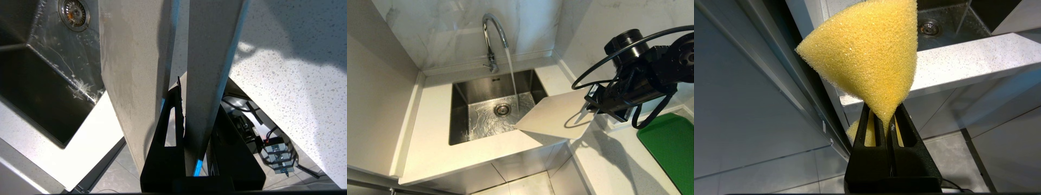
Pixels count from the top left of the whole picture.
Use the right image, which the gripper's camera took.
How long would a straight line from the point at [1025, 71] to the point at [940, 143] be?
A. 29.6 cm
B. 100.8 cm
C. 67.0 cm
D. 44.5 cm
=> C
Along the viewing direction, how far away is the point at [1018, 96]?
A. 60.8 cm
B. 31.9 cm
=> A
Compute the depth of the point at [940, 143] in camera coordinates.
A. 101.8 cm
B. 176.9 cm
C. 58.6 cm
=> A
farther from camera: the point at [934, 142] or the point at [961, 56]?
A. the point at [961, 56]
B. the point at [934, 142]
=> B
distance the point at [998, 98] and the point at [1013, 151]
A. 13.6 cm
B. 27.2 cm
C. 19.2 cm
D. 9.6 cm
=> B
